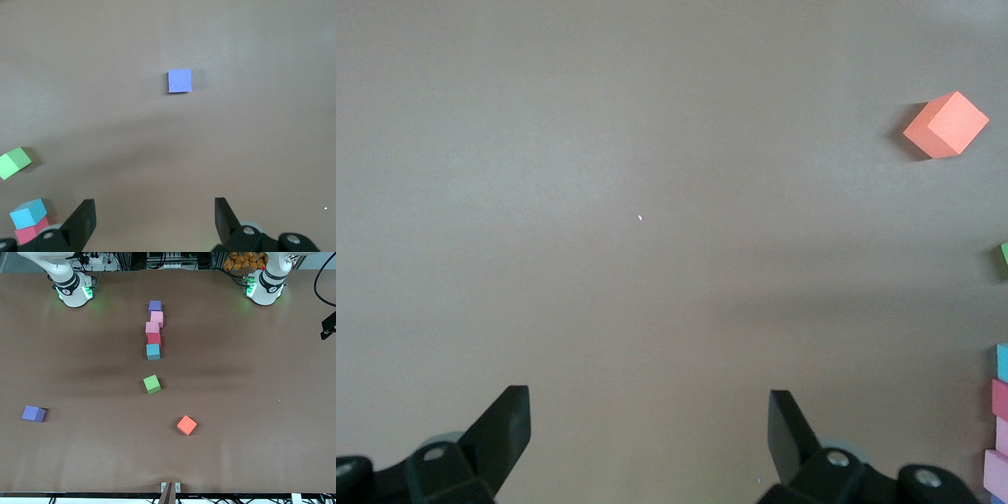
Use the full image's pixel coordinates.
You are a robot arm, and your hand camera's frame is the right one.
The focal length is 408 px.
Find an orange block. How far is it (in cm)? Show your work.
Position in the image: (944, 124)
Edge pixels: (924, 107), (968, 145)
Apparent size = √((968 - 924)² + (145 - 107)²) = 58 px
Actual size ≈ 8.0 cm
Distance = focal length · actual size / apparent size = 408 · 8.0 / 58 = 56.3 cm
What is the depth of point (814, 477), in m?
0.099
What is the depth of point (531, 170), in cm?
61.6
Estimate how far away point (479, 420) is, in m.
0.123
